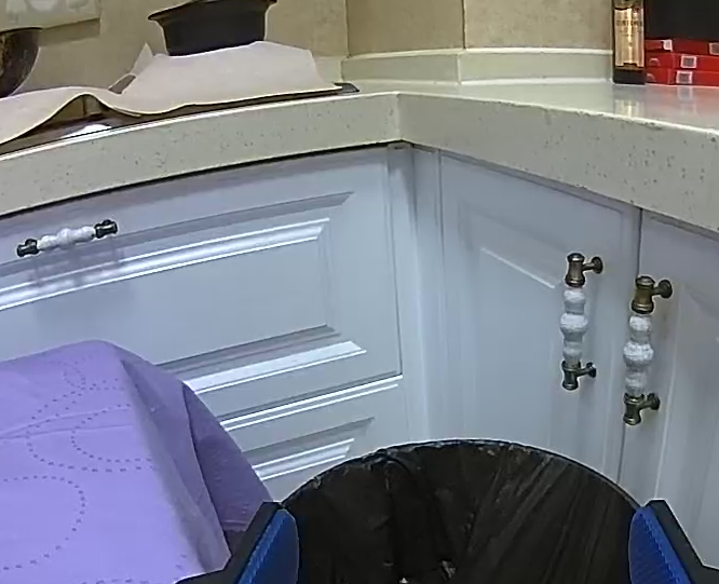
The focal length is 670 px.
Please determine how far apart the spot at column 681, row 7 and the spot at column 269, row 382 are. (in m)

0.778 meters

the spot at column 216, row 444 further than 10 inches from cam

Yes

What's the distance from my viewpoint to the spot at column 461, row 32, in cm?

85.6 centimeters

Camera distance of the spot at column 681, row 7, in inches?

32.2 inches

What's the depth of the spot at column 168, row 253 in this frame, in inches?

29.6 inches

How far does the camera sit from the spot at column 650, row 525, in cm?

9.8 centimeters

